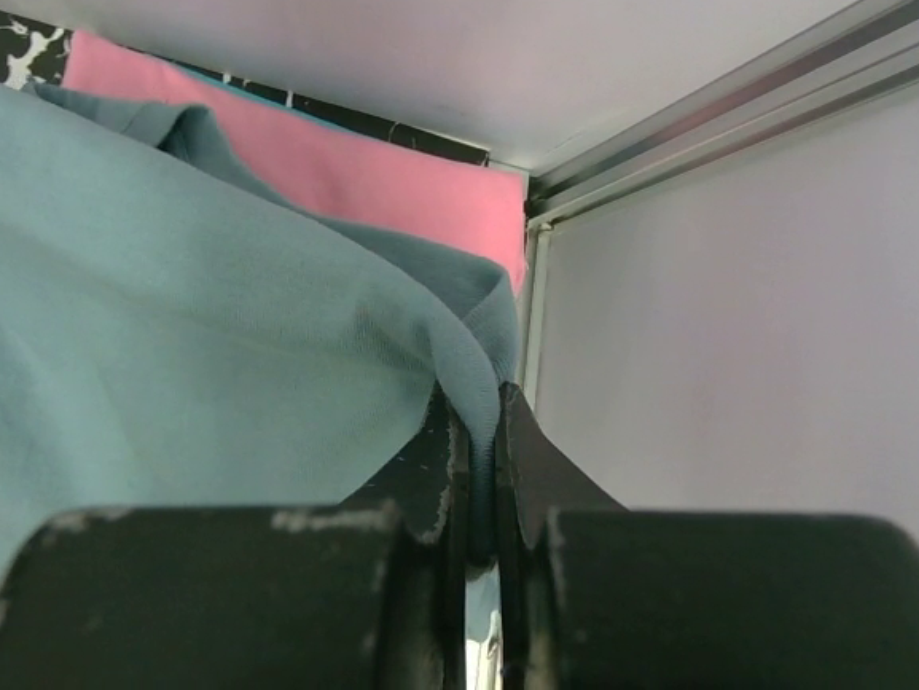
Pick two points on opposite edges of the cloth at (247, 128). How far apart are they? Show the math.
Actual span ≈ 23.0 cm
Edge pixels: (69, 59), (523, 236)
Apparent span = √((523 − 69)² + (236 − 59)²) = 487 px
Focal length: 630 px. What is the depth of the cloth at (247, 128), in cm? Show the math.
Depth = focal length × actual span ÷ apparent span = 630 × 23.0 ÷ 487 = 29.8 cm
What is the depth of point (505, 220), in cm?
35.4
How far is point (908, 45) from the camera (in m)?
0.219
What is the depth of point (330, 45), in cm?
29.9
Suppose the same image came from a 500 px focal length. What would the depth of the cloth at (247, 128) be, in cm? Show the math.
Depth = focal length × actual span ÷ apparent span = 500 × 23.0 ÷ 487 = 23.6 cm
